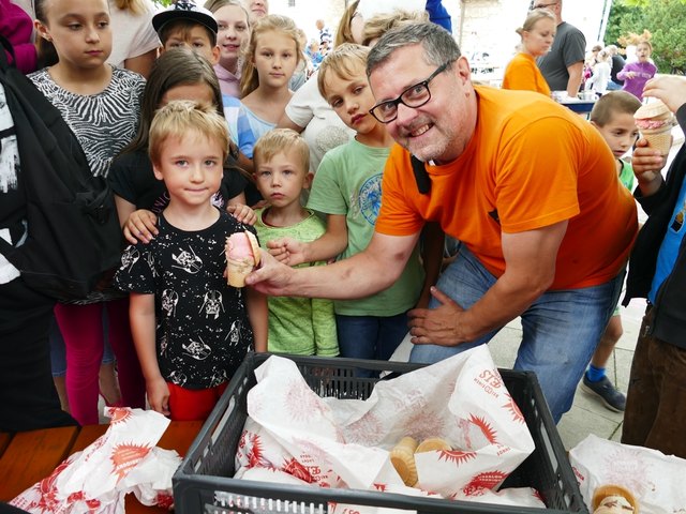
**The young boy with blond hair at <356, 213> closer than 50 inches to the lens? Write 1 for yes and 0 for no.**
0

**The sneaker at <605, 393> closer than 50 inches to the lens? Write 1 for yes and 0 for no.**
0

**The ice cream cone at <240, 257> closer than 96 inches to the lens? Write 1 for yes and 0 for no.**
1

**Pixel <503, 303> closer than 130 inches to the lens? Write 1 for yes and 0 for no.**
1

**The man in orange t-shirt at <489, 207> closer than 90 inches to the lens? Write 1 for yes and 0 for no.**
1

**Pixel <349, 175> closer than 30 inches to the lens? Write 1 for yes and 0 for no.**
0

